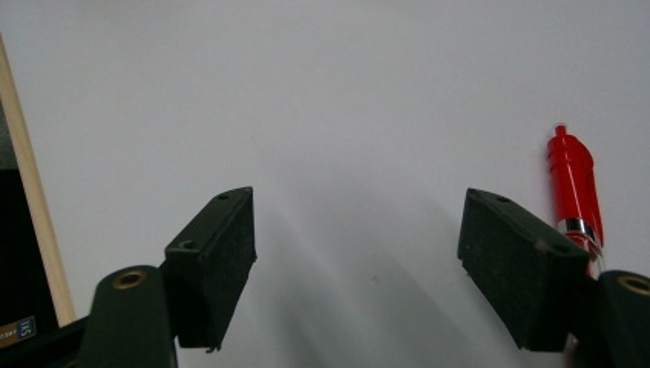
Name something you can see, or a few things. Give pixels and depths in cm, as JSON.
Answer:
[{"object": "pen", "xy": [575, 184], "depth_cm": 12.9}]

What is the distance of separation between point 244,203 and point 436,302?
0.07 metres

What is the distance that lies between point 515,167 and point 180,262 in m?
0.14

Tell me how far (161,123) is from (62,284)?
86mm

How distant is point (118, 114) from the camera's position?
0.18 m

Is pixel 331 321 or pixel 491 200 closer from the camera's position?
pixel 491 200

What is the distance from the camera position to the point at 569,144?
0.461 feet

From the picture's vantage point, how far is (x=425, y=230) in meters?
0.13

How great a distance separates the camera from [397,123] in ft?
0.54

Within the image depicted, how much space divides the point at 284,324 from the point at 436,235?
6.6cm

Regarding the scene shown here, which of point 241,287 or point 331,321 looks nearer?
point 241,287

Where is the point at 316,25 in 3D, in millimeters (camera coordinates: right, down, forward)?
(-5, -105, 219)

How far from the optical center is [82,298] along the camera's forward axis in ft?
0.40

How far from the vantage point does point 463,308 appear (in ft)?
0.37

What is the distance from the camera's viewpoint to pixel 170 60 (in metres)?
0.21

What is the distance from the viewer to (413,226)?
5.22 inches

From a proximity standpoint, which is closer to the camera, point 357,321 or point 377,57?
point 357,321

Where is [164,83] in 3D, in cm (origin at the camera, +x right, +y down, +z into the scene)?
(-9.3, -5.8, 19.3)
